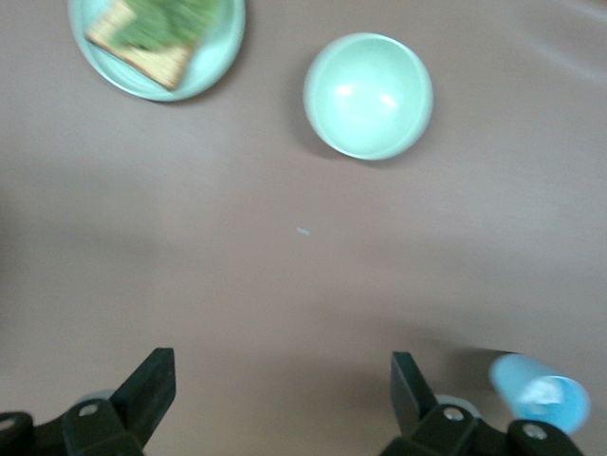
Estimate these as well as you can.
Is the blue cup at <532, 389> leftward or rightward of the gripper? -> right
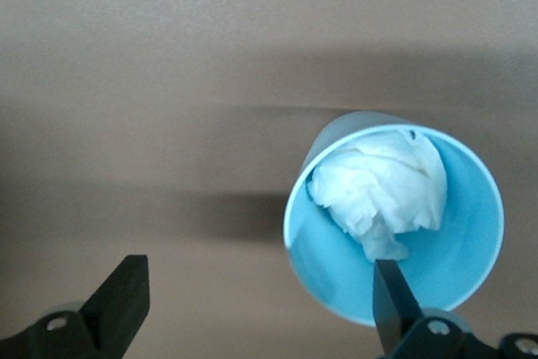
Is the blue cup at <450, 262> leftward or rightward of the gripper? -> right
